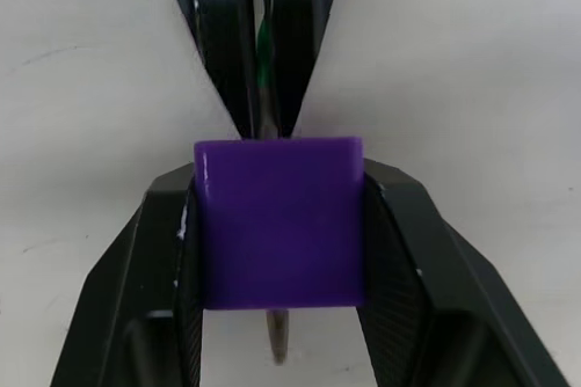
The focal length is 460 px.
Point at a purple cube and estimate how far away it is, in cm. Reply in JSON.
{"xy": [280, 201], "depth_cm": 7.8}
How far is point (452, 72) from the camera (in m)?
0.10
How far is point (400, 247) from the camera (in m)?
0.06
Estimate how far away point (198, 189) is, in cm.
7.9
